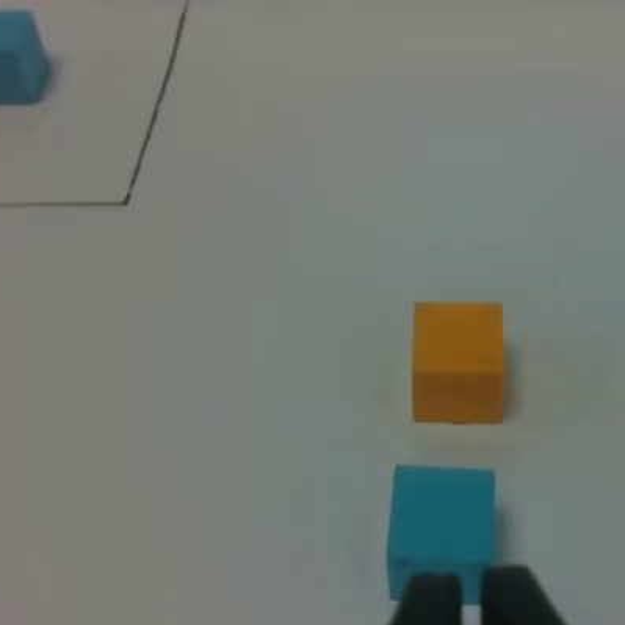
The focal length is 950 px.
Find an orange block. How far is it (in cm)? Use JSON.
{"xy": [456, 335], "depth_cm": 42.6}
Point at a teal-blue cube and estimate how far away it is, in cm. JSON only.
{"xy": [444, 525], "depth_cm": 36.9}
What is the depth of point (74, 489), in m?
0.420
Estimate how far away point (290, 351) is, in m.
0.468
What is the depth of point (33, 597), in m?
0.388
